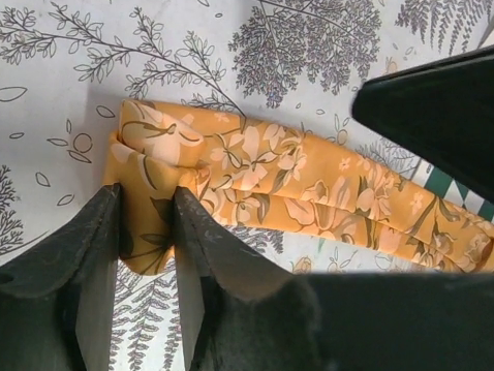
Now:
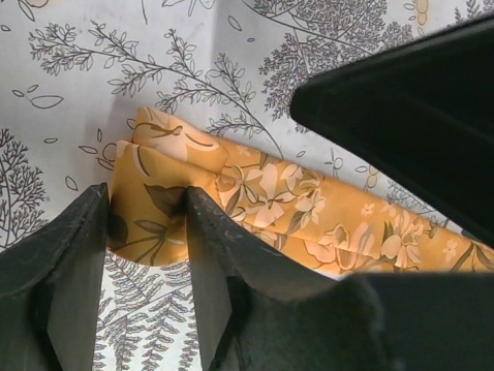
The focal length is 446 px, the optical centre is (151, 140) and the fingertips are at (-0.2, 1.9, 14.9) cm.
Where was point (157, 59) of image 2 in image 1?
[124, 41]
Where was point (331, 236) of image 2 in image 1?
[311, 191]
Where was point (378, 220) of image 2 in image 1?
[354, 174]
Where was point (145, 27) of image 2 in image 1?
[109, 7]
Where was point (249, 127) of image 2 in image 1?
[221, 106]
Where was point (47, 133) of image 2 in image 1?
[12, 128]
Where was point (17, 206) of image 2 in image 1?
out of view
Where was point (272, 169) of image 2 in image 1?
[253, 132]
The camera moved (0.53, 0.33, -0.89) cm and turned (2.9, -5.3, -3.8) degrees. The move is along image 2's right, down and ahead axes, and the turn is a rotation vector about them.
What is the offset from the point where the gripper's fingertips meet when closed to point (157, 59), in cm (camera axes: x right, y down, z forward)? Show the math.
In image 1: (124, 41)
Lens distortion: small
Corrected for the turn = (124, 41) rotated by (-2.9, 5.3, 3.8) degrees = (171, 64)
Disparity in x = 171 − 157 = 14 px
Pixels from centre = 171 − 151 = 20 px
Depth = (focal length × move right − pixels from centre × move ahead) / disparity = (446 × 0.53 − 20 × (-0.89)) / 14 = (236.38 − (-17.8)) / 14 = 254.18 / 14 = 18.2 cm
Right of the camera = (x − centre x) × depth / focal length = (157 − 151) × 18.2 / 446 = 0.2 cm
Down from the camera = (y − centre y) × depth / focal length = (59 − 140) × 18.2 / 446 = -3.3 cm
From the fingertips = (right, down, depth) − fingertips = (0.2, -3.3, 18.2) − (-0.2, 1.9, 14.9) = (0.4, -5.2, 3.3) cm
Would the fingertips close on that exact spot? no
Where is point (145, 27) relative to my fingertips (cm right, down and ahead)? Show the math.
In image 1: (109, 7)
Lens distortion: small
Corrected for the turn = (109, 7) rotated by (-2.9, 5.3, 3.8) degrees = (159, 31)
Disparity in x = 159 − 145 = 14 px
Pixels from centre = 159 − 151 = 8 px
Depth = (focal length × move right − pixels from centre × move ahead) / disparity = (446 × 0.53 − 8 × (-0.89)) / 14 = (236.38 − (-7.12)) / 14 = 243.5 / 14 = 17.4 cm
Right of the camera = (x − centre x) × depth / focal length = (145 − 151) × 17.4 / 446 = -0.2 cm
Down from the camera = (y − centre y) × depth / focal length = (27 − 140) × 17.4 / 446 = -4.4 cm
From the fingertips = (right, down, depth) − fingertips = (-0.2, -4.4, 17.4) − (-0.2, 1.9, 14.9) = (0.0, -6.3, 2.5) cm
Would the fingertips close on that exact spot? no
